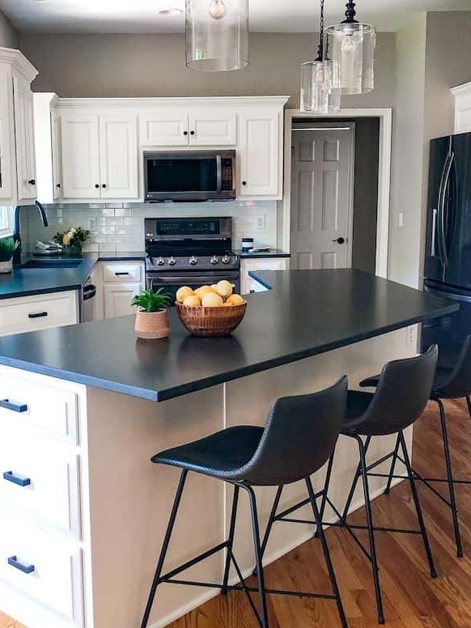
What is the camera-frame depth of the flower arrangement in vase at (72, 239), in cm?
620.7
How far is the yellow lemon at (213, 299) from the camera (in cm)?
248.4
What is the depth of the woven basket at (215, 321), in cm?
249.4
